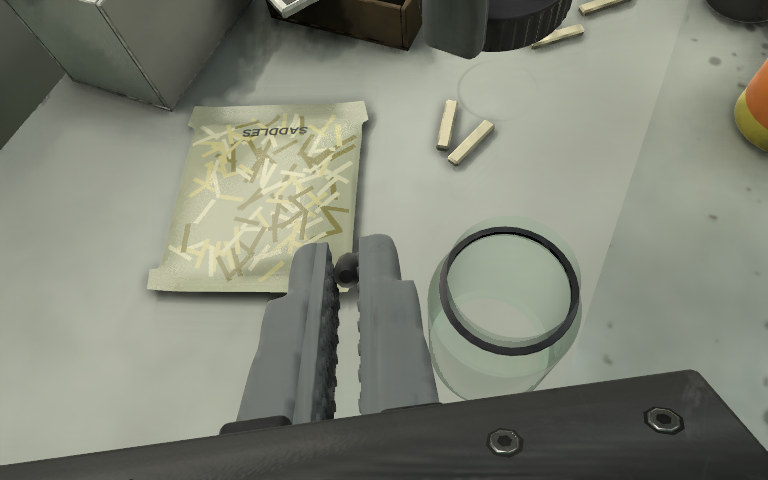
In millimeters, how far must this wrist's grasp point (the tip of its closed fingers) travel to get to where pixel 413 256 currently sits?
178

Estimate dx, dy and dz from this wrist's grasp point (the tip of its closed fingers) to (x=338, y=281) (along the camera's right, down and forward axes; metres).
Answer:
(-0.002, 0.004, -0.009)

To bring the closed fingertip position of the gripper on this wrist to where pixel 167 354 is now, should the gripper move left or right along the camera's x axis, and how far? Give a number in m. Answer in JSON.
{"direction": "left", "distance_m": 0.121}

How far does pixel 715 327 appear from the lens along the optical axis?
30.4 centimetres

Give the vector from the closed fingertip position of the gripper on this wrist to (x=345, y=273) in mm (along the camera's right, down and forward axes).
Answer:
(0, 1, -12)

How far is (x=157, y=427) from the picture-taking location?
306 mm

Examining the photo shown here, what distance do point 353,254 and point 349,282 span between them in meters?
0.017

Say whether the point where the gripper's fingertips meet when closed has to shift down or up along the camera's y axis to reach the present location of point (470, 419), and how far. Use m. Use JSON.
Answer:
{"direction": "down", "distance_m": 0.017}

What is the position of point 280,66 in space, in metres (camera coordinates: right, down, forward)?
(-0.082, -0.138, 0.422)

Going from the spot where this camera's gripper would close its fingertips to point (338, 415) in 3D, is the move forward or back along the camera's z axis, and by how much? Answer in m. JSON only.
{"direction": "forward", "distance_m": 0.136}

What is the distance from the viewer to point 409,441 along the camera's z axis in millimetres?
71

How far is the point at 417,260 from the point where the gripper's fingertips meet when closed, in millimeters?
177

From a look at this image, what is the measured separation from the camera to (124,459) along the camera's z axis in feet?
0.247

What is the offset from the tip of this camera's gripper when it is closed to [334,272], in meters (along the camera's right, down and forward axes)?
(-0.004, 0.001, -0.007)

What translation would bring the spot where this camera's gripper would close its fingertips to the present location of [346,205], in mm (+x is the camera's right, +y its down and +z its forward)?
(-14, -31, 188)

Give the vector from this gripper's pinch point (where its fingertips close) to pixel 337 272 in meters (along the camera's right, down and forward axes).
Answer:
(-0.003, 0.001, -0.010)

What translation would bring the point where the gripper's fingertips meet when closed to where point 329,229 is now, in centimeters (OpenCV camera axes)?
(-2.4, -1.5, 18.0)

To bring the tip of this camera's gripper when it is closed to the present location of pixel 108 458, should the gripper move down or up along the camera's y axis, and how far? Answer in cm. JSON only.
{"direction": "down", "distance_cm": 2.3}
